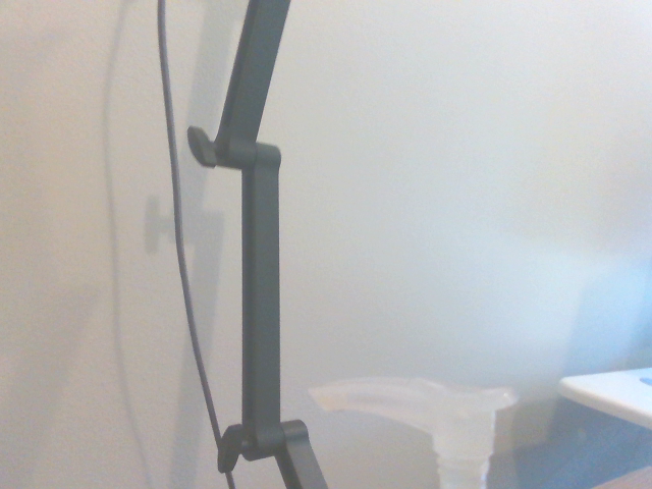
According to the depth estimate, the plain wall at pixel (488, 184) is 85.3 cm from the camera.
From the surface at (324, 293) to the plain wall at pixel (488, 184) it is 30.3 cm.
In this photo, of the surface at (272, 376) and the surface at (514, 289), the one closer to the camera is the surface at (272, 376).
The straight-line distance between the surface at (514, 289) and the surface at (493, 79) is 32.3 cm.
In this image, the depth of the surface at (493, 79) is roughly 81.2 cm.
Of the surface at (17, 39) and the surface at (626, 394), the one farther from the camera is the surface at (626, 394).
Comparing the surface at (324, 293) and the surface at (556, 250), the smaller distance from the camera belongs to the surface at (324, 293).
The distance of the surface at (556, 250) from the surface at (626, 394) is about 24.1 cm.
